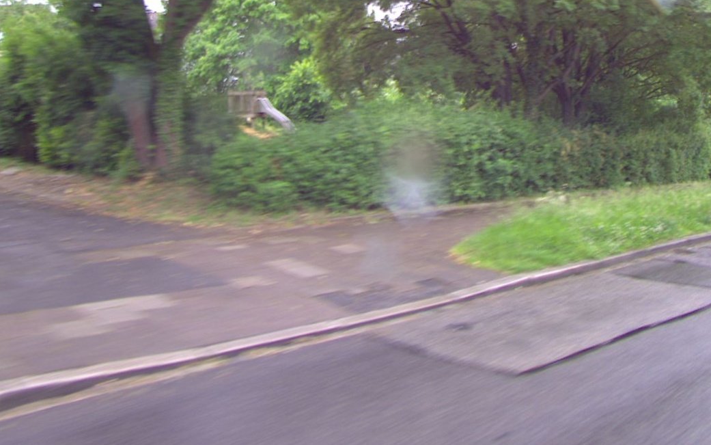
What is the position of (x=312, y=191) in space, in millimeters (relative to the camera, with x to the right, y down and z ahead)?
(-715, -502, 11159)

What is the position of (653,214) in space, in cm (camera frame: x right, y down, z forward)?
(479, -15, 1126)

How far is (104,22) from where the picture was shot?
1235 cm

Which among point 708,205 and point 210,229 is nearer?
point 210,229

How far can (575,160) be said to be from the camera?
1751 centimetres

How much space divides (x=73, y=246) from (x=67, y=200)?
4.35 meters

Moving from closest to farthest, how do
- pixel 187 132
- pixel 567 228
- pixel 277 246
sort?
1. pixel 277 246
2. pixel 567 228
3. pixel 187 132

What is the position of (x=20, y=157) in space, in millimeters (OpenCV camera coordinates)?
(-8573, -1577, 16816)

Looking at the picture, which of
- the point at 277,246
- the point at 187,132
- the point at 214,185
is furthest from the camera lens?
the point at 187,132

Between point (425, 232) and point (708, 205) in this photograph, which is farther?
point (708, 205)

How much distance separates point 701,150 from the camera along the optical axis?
25.0 meters

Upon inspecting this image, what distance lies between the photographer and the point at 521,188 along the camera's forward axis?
1562 centimetres

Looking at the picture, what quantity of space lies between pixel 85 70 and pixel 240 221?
15.4 ft

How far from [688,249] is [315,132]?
6248 millimetres

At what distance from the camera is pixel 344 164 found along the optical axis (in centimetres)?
1114

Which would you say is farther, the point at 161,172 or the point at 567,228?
the point at 161,172

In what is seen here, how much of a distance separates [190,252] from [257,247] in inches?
34.2

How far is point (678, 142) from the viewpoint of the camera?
23034 millimetres

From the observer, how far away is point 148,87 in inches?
493

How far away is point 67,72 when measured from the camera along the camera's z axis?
1598 centimetres

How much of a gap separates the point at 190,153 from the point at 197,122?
0.86 metres

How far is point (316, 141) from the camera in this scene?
11.3 meters

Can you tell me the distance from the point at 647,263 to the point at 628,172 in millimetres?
12914
